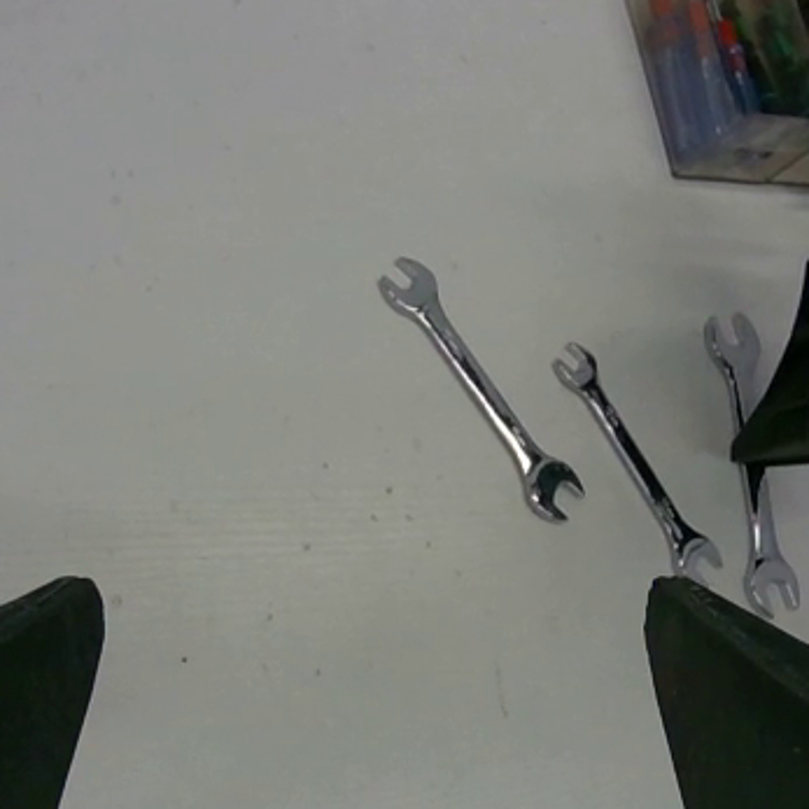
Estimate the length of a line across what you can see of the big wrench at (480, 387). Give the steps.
Actual size ≈ 14.0 cm
Edges: (396, 266), (556, 495)
Apparent size = √((556 - 396)² + (495 - 266)²) = 279 px
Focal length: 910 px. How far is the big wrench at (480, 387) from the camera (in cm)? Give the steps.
Distance = focal length · actual size / apparent size = 910 · 14.0 / 279 = 45.7 cm
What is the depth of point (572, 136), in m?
0.526
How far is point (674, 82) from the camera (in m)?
0.558
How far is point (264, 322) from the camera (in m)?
0.422
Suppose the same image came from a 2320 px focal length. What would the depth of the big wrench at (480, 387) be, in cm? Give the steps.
Distance = focal length · actual size / apparent size = 2320 · 14.0 / 279 = 116.4 cm
